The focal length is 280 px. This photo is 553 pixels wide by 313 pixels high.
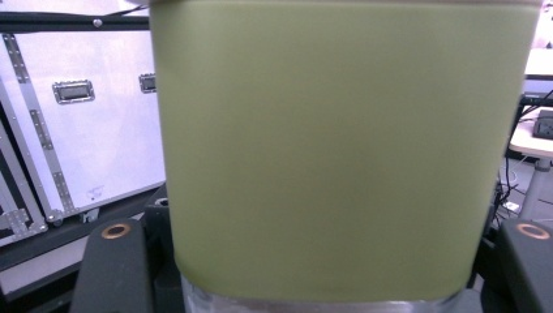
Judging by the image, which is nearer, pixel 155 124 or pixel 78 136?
pixel 78 136

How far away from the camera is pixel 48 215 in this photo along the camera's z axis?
1.44 meters

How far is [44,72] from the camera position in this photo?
1299 millimetres

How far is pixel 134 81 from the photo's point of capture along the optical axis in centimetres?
156.0

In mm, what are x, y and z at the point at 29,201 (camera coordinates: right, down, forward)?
(-1184, 219, 1350)

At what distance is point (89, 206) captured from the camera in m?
1.56

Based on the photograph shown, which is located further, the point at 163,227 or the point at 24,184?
the point at 24,184

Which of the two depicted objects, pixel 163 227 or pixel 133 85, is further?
pixel 133 85

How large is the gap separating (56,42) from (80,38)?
9.9 centimetres

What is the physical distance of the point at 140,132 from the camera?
5.348 ft

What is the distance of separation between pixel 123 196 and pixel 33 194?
0.41 meters

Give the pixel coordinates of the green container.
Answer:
(326,150)

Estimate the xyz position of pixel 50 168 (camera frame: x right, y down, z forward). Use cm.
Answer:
(-112.4, 6.5, 139.9)

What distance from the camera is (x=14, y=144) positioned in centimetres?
128.4

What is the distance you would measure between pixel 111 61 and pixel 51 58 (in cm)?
24.9

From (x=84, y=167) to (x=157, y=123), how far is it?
0.44 meters

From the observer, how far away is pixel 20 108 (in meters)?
1.27

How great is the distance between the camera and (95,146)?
150.3cm
